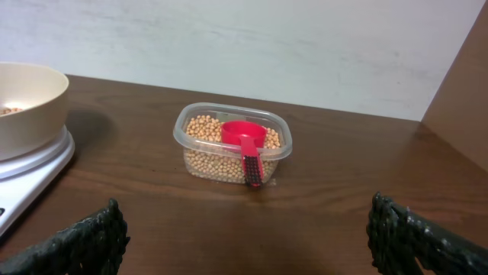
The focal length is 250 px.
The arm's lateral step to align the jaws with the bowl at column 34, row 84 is 286 mm left.
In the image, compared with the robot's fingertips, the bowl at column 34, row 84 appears higher.
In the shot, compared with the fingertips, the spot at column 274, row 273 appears lower.
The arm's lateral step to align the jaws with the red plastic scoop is 11 mm right.
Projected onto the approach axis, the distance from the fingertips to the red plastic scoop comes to 207 mm.
